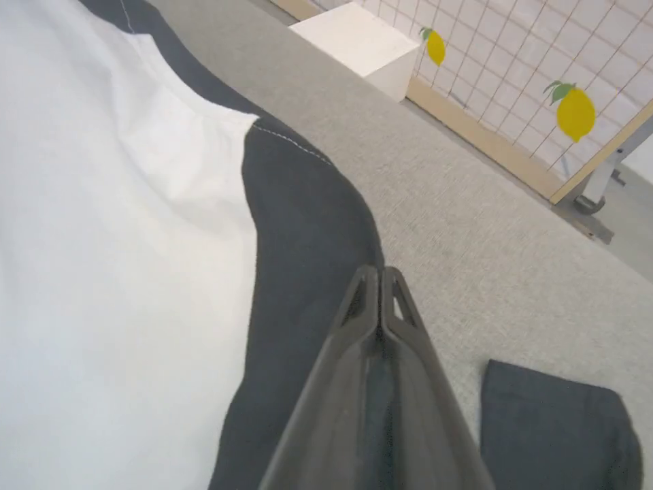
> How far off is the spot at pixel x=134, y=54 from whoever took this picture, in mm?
roughly 242 millimetres
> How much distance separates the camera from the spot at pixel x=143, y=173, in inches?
roughly 8.6 inches
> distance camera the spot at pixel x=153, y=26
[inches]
roughly 9.4 inches
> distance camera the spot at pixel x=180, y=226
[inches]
roughly 8.3 inches
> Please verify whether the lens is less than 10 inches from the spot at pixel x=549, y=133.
nope
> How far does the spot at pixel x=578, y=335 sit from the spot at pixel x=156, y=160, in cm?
roughly 30.1 centimetres
